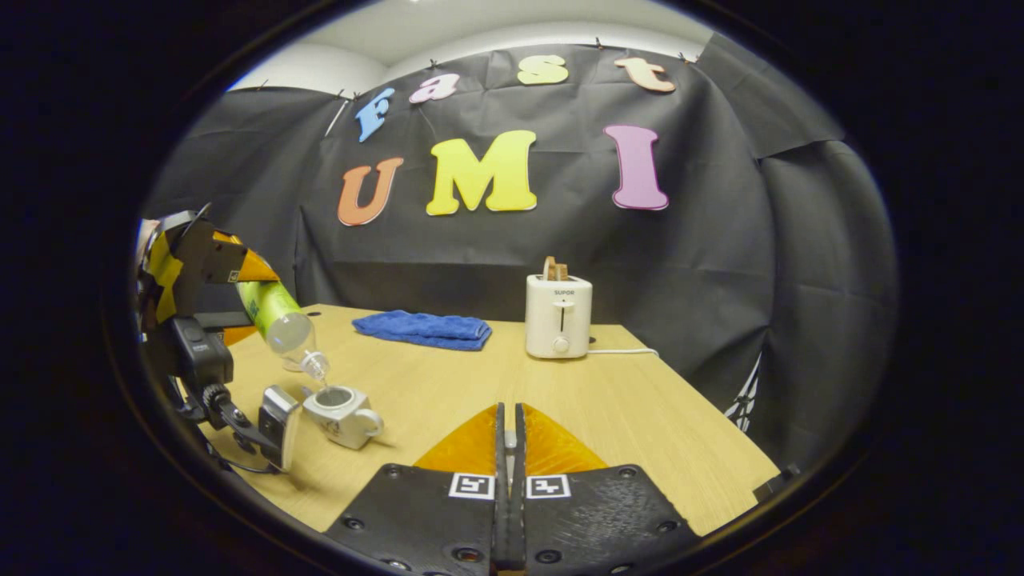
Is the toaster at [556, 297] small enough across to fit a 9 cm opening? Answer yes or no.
No.
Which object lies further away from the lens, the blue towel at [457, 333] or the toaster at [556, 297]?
The blue towel.
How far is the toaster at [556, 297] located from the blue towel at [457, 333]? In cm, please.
Approx. 24.4 cm.
